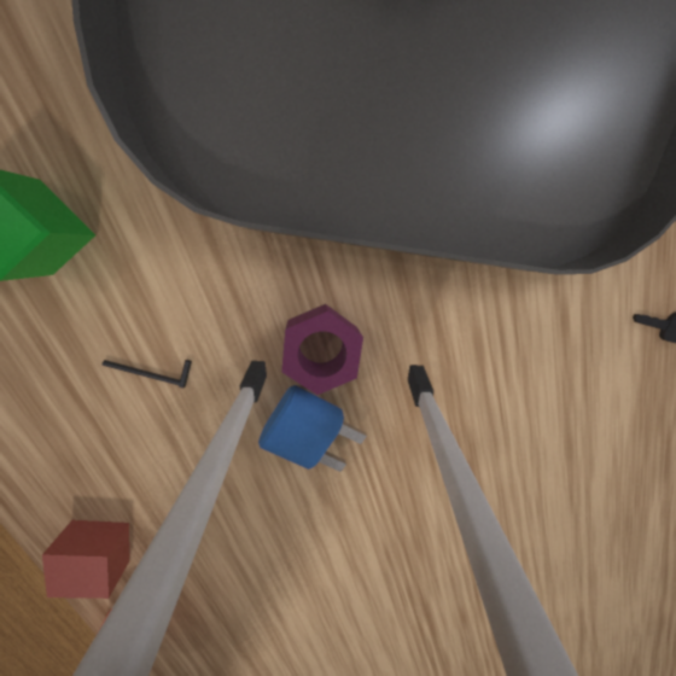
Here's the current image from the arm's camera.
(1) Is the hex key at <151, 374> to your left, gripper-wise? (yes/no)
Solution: yes
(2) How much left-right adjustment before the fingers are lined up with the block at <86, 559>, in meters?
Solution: 0.141 m left
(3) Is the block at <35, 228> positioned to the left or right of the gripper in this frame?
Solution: left
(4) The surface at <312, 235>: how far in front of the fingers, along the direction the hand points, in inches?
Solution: approx. 0.4 in
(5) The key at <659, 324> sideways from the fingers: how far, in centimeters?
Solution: 19.6 cm right
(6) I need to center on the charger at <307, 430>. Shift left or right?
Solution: left
